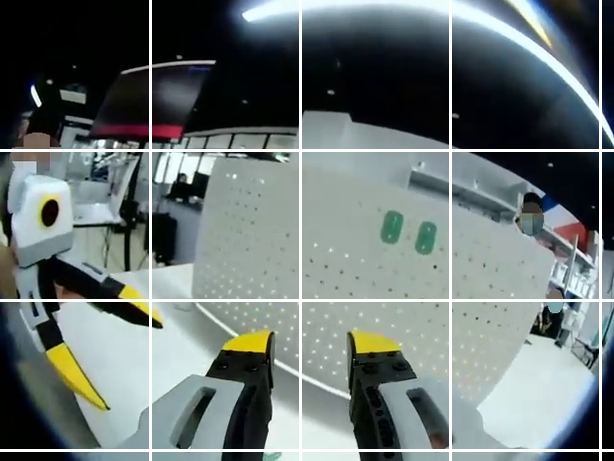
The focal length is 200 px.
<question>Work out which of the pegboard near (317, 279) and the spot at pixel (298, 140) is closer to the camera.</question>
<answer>The pegboard near (317, 279) is in front.</answer>
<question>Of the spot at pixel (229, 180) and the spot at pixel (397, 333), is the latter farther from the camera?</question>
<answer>no</answer>
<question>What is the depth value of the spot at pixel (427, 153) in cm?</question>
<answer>Maybe 228.2 centimeters.</answer>
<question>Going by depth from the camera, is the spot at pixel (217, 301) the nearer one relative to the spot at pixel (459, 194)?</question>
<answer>yes</answer>
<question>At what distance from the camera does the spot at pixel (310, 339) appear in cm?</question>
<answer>Roughly 31.9 centimeters.</answer>
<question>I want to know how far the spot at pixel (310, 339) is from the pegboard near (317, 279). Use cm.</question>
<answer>About 11.1 centimeters.</answer>
